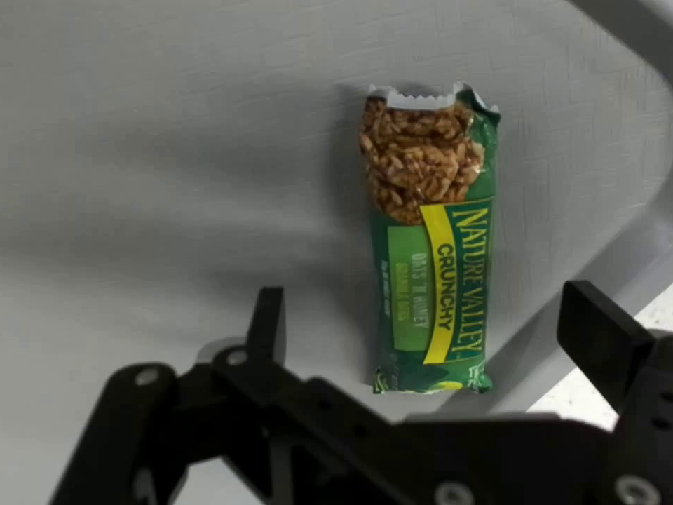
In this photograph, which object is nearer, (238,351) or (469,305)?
(238,351)

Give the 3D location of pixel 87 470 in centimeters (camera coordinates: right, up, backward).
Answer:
(-3.9, -3.4, -8.0)

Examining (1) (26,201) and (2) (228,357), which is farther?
(1) (26,201)

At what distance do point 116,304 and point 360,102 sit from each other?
0.136 meters

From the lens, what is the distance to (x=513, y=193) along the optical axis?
191mm

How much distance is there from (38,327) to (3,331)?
1.8cm

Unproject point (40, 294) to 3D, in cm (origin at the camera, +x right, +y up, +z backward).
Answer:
(-13.0, -1.8, -22.2)

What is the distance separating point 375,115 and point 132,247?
0.372ft

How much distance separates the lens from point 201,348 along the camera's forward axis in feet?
0.754

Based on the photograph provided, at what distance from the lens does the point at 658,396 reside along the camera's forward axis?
9.1cm

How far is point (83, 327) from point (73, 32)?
126mm

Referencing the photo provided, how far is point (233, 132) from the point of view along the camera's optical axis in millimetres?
185

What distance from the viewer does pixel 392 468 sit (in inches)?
2.94

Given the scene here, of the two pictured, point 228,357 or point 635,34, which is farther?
point 635,34

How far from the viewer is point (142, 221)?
203 mm

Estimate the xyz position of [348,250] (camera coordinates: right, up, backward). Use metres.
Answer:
(0.005, 0.001, -0.205)

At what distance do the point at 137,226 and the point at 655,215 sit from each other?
0.646ft

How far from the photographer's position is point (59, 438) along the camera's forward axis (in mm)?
263

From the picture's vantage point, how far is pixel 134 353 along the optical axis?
23.4cm

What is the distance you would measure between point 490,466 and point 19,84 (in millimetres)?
193

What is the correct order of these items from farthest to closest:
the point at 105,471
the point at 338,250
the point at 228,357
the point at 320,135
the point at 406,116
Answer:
1. the point at 338,250
2. the point at 320,135
3. the point at 406,116
4. the point at 228,357
5. the point at 105,471

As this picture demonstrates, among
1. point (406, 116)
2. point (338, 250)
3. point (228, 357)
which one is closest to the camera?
point (228, 357)

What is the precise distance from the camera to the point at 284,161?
189 millimetres
